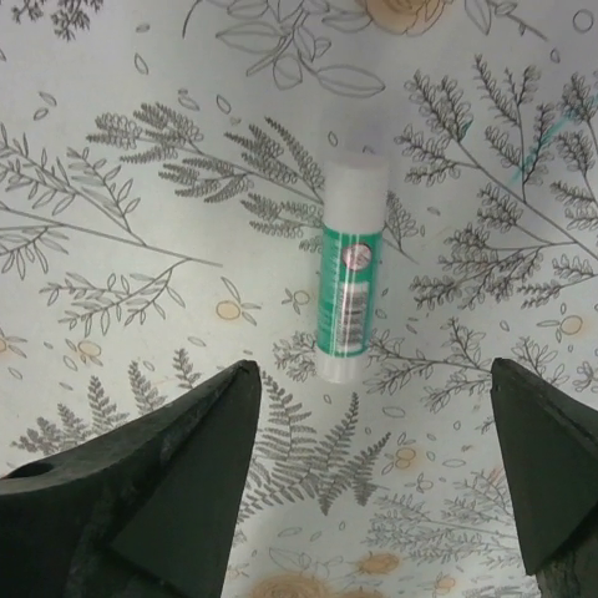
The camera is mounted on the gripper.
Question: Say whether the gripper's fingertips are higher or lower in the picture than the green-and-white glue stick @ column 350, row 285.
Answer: lower

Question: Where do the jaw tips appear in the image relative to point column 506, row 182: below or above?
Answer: below

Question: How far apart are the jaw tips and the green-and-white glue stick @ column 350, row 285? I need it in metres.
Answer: 0.046 m

